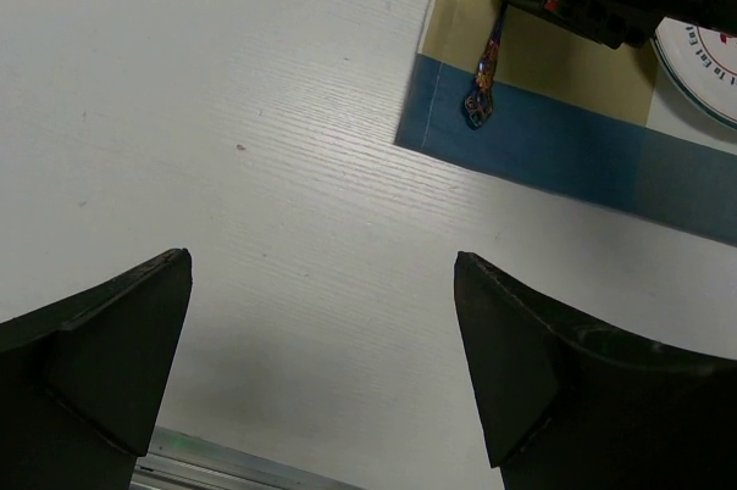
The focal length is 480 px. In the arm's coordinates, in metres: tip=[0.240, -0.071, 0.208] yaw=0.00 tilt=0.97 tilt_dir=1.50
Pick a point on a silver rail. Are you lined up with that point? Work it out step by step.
Silver rail: at (237, 472)
Where the gripper would land, going straight down: (306, 254)
Offset right in the image ≈ -0.048 m
Offset up in the image ≈ -0.155 m
Image right, in the arm's axes = (cos(yaw), sin(yaw)) = (cos(0.00), sin(0.00)) = (1.000, 0.000)
Image up, in the arm's axes = (-sin(yaw), cos(yaw)) = (0.000, 1.000)
Move = offset right × image right + offset up × image up = -0.048 × (1.000, 0.000) + (-0.155) × (0.000, 1.000) = (-0.048, -0.155) m
New position = tip + move = (0.240, -0.071) + (-0.048, -0.155) = (0.192, -0.226) m
Length of the move = √((-0.048)² + (-0.155)²) = 0.162 m
Lined up (within 0.02 m)? 0.162 ≥ 0.02, so no
